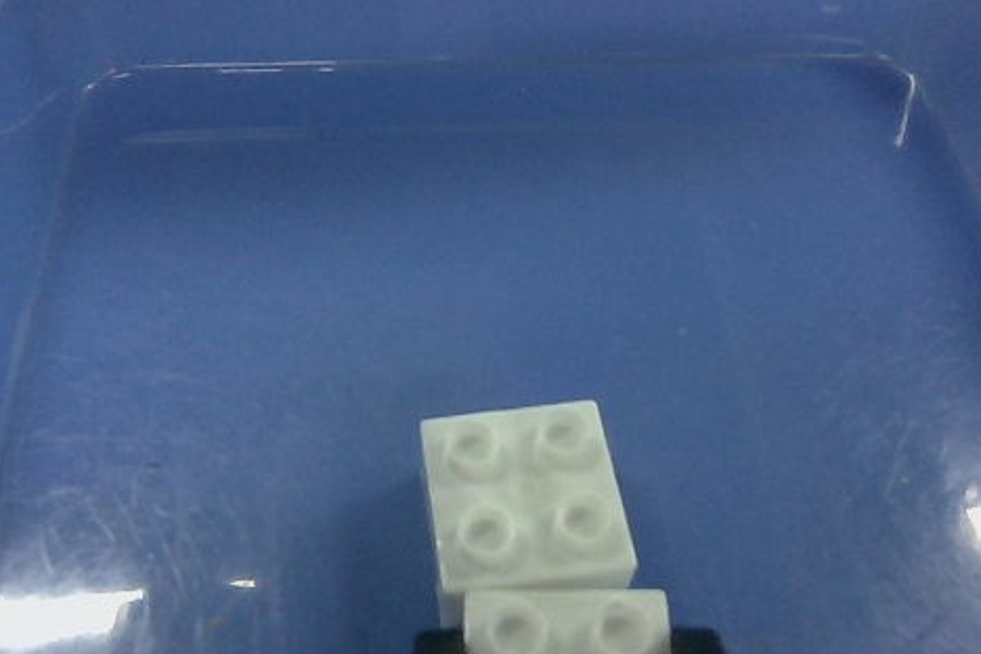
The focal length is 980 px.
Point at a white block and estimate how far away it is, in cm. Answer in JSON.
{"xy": [520, 481], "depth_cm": 16.4}
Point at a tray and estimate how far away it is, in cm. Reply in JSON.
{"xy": [231, 198], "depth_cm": 22.6}
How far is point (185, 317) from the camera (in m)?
0.206
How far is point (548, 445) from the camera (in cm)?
16.7
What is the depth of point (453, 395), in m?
0.198
